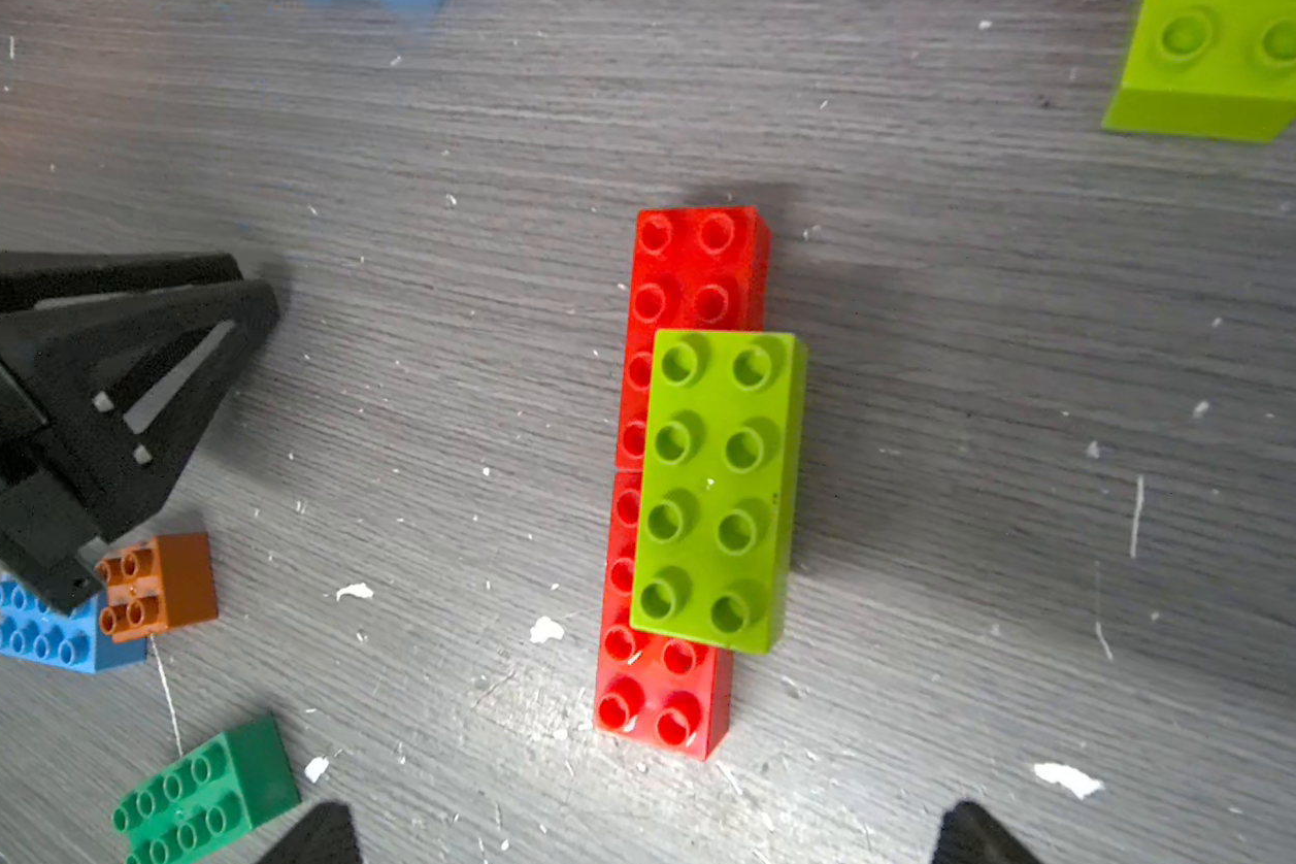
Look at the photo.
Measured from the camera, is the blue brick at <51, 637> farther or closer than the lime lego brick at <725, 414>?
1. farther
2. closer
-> 1.
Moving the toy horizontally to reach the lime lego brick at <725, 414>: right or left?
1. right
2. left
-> 1.
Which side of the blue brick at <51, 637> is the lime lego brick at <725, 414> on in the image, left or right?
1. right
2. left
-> 1.
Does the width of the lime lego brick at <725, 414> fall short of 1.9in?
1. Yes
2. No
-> 1.
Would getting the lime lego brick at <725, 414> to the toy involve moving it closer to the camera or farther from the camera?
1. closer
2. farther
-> 2.
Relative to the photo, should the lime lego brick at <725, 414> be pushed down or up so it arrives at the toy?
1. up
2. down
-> 2.
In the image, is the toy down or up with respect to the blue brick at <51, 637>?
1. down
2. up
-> 1.
